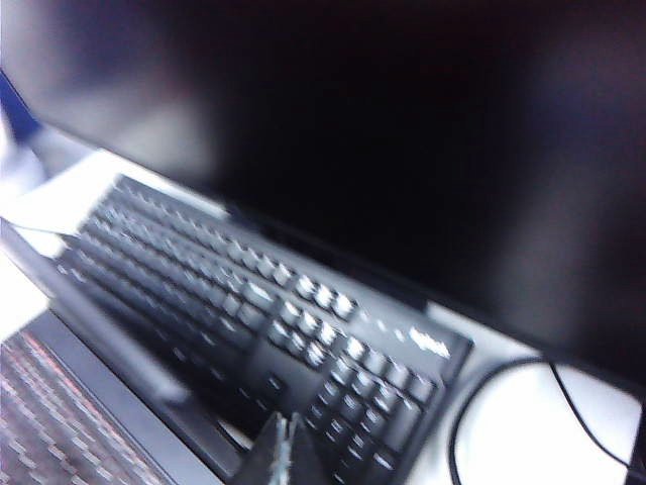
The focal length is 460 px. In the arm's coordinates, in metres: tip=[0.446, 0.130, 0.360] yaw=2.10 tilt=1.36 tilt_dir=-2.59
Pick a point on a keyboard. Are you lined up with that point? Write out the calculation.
Keyboard: at (253, 323)
Spot straight below the gripper: below the image
Offset right in the image: about -0.084 m
Offset up in the image: about 0.195 m
Image right, in the arm's axes = (cos(yaw), sin(yaw)) = (cos(2.10), sin(2.10)) = (-0.505, 0.863)
Image up, in the arm's axes = (-sin(yaw), cos(yaw)) = (-0.863, -0.505)
Move = offset right * image right + offset up * image up = -0.084 * (-0.505, 0.863) + 0.195 * (-0.863, -0.505) = (-0.126, -0.171) m
Target = tip + move = (0.446, 0.130) + (-0.126, -0.171) = (0.320, -0.041) m
Distance to move = sqrt((-0.126)^2 + (-0.171)^2) = 0.212 m
Lined up (within 0.02 m)? 0.212 >= 0.02, so no
